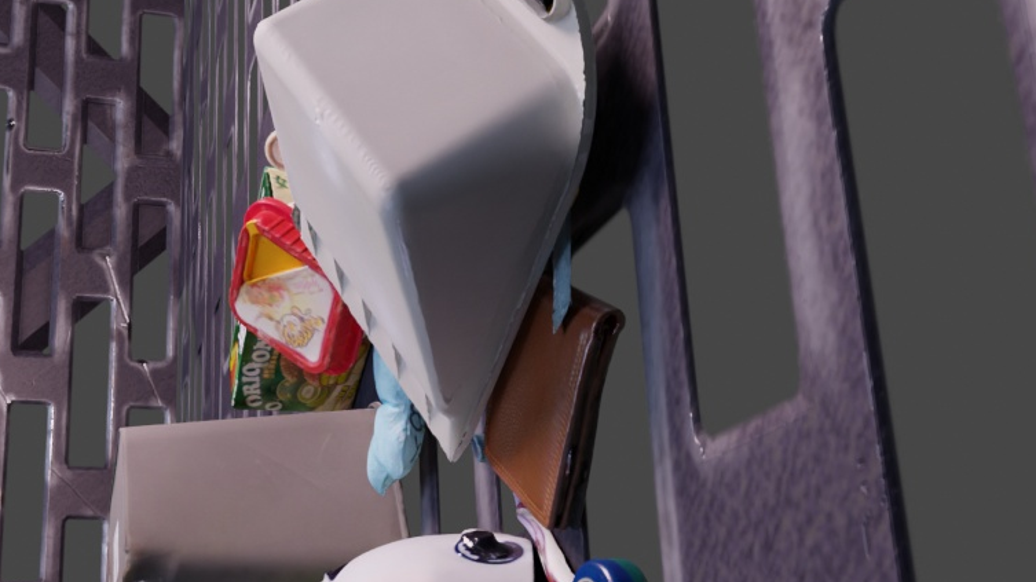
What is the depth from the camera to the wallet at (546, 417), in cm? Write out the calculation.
Opposite edges: (587, 293), (538, 521)
True size across the view ≈ 12.5 cm
Apparent size = √((587 - 538)² + (521 - 293)²) = 233 px
Focal length ≈ 1260 px
Distance = focal length · true size / apparent size = 1260 · 12.5 / 233 = 67.6 cm
